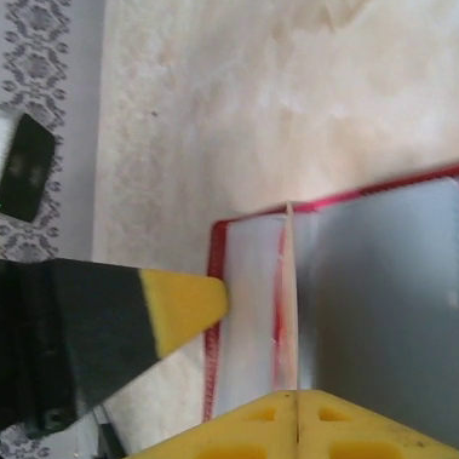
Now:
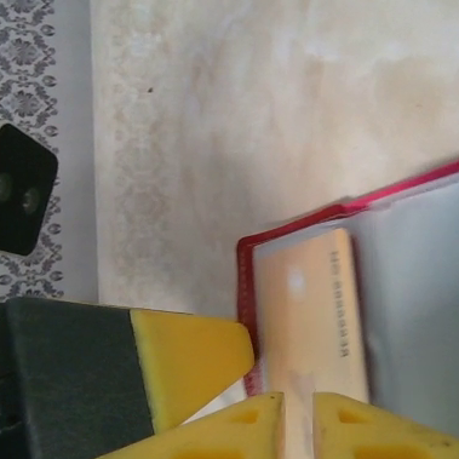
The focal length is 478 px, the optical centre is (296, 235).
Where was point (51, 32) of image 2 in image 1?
[65, 49]
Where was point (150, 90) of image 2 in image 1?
[154, 113]
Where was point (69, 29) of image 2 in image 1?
[82, 48]
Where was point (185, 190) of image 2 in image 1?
[179, 203]
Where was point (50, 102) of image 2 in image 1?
[58, 113]
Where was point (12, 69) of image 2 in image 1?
[26, 81]
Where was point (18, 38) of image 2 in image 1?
[34, 53]
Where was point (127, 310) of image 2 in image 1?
moved
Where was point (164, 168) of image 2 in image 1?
[161, 183]
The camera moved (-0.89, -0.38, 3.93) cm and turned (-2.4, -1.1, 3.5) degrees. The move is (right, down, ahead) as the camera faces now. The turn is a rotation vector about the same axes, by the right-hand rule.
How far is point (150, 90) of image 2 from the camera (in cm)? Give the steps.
Match in image 1: (154, 113)
Lens distortion: small
Without the rotation = (154, 113) rotated by (2.4, 1.1, -3.5) degrees = (155, 101)
Shift in y = 101 − 90 = 11 px
Pixels from centre = 101 − 235 = -134 px
Depth = (focal length × move down − pixels from centre × move ahead) / shift = (478 × (-0.38) − (-134) × 3.93) / 11 = (-181.64 − (-526.62)) / 11 = 344.98 / 11 = 31.4 cm
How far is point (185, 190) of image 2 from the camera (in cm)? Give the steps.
Match in image 1: (179, 203)
Lens distortion: small
Without the rotation = (179, 203) rotated by (2.4, 1.1, -3.5) degrees = (186, 190)
Shift in x = 186 − 185 = 1 px, too small to triangulate
Depth ≈ 25.3 cm
